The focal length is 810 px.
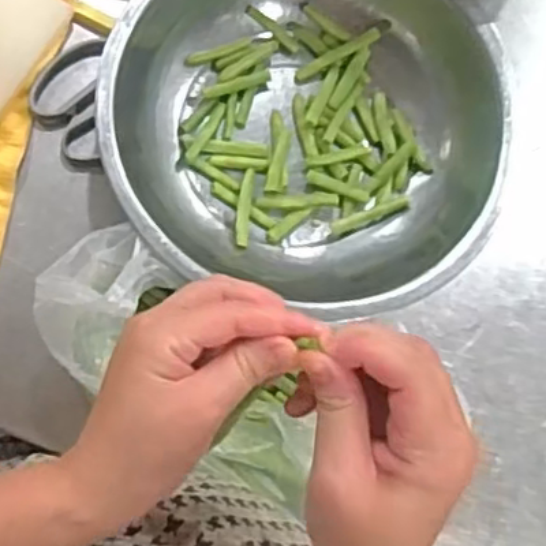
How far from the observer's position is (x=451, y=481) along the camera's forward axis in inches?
13.61

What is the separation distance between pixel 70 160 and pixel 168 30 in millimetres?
129

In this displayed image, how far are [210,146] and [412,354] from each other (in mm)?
342

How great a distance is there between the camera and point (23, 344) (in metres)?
0.613

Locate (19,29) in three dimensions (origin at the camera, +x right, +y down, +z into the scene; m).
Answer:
(-0.202, -0.194, 0.606)

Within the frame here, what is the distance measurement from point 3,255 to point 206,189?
0.548ft

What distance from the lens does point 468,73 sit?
61.5 centimetres

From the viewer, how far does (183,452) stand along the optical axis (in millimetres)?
352

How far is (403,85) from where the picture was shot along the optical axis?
0.660m

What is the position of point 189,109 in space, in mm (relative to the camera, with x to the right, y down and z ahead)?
(-68, -132, 640)

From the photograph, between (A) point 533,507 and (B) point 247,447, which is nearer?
(B) point 247,447

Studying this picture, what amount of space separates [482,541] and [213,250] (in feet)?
0.923

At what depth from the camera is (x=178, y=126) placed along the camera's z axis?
63.5 centimetres

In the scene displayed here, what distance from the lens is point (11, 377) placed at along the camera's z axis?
61.1 cm

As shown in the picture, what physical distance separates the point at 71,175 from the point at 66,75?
8.5 centimetres

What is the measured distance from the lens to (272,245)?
2.109 feet

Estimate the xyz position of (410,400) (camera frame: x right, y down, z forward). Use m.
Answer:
(0.051, 0.048, 0.339)

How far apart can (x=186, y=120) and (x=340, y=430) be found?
1.163 feet

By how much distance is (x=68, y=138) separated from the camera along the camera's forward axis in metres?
0.616
